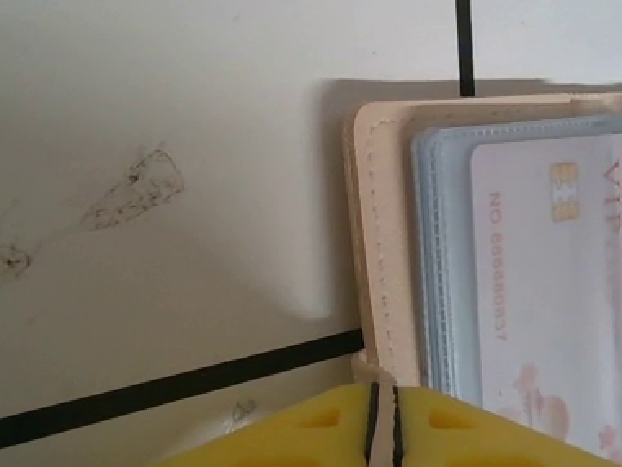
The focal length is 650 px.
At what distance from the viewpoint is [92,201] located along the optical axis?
0.092 metres

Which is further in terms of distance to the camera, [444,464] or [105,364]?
[105,364]

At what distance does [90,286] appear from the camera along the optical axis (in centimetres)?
9.3

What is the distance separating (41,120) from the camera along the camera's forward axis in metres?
0.088

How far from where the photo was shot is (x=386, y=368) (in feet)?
0.352

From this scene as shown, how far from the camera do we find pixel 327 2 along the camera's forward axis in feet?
0.351

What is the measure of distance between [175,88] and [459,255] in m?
0.053

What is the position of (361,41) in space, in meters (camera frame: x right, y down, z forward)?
(0.009, -0.034, 0.111)

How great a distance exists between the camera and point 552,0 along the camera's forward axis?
0.441 feet

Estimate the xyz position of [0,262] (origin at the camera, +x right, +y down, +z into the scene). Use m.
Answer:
(-0.040, 0.003, 0.087)

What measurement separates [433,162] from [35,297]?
6.1 centimetres

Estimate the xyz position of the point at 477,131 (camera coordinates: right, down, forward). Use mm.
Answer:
(29, -17, 108)

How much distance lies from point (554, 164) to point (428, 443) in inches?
2.64

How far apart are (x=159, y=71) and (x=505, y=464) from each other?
6.9cm

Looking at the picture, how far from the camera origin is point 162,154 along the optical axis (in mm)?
96

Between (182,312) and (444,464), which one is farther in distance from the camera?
(182,312)

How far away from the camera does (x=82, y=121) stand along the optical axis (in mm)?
90

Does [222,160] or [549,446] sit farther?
[222,160]

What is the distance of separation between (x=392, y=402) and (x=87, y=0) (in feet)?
0.221

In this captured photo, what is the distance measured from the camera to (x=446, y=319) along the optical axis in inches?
4.28
